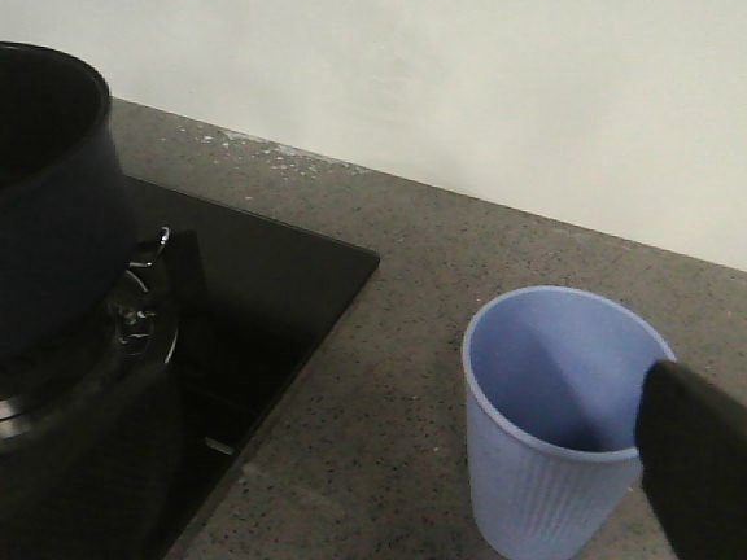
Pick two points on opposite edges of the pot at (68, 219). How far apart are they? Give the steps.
Actual span ≈ 13.5 cm
Opposite edges: (68, 55), (68, 327)
Span in the image = 327 - 55 = 272 px
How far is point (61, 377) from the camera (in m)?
0.32
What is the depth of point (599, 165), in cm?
45.1
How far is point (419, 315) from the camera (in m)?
0.41
